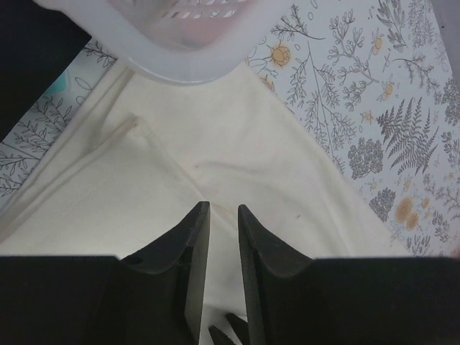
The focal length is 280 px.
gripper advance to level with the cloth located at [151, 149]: 7.6 centimeters.
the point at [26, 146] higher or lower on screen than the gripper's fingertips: Higher.
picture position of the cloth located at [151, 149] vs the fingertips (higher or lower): Higher.
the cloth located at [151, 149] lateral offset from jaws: Left by 5.7 centimeters.
